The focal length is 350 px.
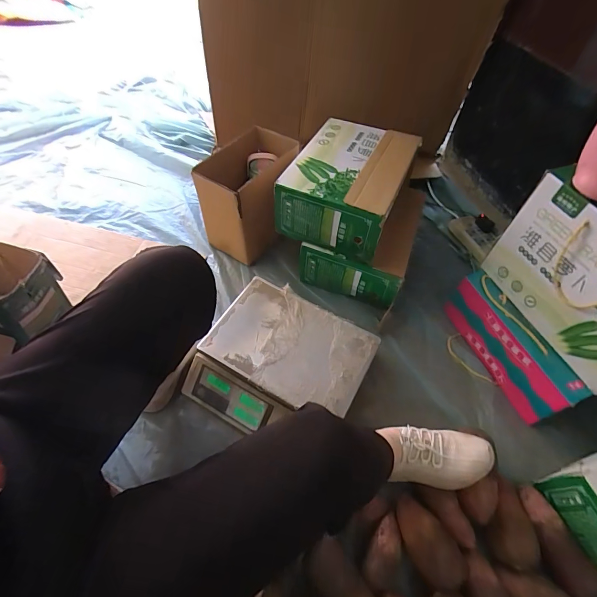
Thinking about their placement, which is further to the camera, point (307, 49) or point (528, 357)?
point (307, 49)

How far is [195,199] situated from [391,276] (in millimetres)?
720

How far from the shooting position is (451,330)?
0.893 meters

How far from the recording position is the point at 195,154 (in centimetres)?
134.5

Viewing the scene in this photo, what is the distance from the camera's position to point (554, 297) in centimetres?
70.6

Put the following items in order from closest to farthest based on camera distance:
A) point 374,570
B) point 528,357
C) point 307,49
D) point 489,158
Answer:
point 374,570
point 528,357
point 307,49
point 489,158

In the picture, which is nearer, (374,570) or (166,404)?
(374,570)

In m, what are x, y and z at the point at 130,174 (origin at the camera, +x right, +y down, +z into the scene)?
(-0.622, -0.460, 1.277)

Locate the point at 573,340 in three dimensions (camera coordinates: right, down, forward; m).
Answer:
(0.549, 0.084, 0.689)

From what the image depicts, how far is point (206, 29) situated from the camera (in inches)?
39.91

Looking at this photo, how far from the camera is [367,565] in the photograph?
0.561 meters

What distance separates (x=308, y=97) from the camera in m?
1.120

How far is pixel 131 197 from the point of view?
3.894ft

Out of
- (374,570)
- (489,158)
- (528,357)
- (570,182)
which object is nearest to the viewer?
(374,570)

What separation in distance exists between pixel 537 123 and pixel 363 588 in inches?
51.32

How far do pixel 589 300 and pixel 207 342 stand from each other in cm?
74.4

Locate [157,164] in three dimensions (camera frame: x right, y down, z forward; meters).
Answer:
(-0.528, -0.505, 1.299)

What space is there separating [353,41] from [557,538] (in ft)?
3.536

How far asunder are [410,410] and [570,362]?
333mm

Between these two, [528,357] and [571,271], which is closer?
[571,271]

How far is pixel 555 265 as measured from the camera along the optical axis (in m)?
0.679

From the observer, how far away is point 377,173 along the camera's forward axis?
0.780 m

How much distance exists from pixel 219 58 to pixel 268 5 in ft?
1.407
